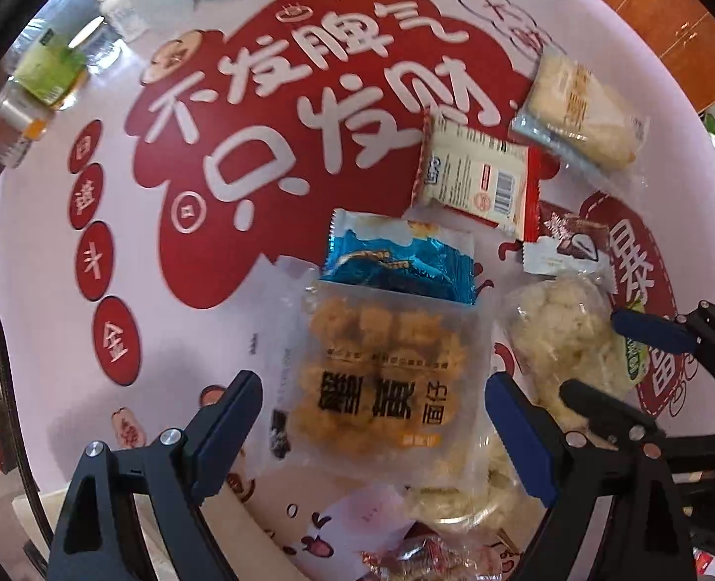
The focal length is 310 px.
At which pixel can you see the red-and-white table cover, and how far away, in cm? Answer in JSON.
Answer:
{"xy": [125, 205], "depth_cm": 17.1}

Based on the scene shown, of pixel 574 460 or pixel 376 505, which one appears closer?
pixel 574 460

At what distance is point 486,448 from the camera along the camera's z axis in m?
0.129

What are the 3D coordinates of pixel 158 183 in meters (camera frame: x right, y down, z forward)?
(-0.142, -0.076, 0.173)

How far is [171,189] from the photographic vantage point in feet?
0.564

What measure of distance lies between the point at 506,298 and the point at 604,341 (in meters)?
0.068

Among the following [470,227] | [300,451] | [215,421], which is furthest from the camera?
[470,227]

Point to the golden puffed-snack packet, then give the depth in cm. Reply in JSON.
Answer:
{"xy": [372, 378], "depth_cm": 11.8}

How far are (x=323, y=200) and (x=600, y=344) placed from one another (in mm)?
182

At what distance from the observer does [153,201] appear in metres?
0.171

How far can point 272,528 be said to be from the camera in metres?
0.150

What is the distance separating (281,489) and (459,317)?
0.477 ft

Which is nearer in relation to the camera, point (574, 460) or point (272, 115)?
point (574, 460)

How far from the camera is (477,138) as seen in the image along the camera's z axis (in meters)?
0.155

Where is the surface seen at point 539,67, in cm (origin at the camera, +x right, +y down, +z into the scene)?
(15.1, -19.0, 17.0)

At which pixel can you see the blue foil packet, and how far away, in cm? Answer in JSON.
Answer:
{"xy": [397, 260], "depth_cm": 13.9}

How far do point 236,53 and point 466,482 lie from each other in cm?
34.6

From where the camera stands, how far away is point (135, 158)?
175 millimetres

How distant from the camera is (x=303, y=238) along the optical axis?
168mm

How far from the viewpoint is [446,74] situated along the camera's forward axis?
18.0 centimetres
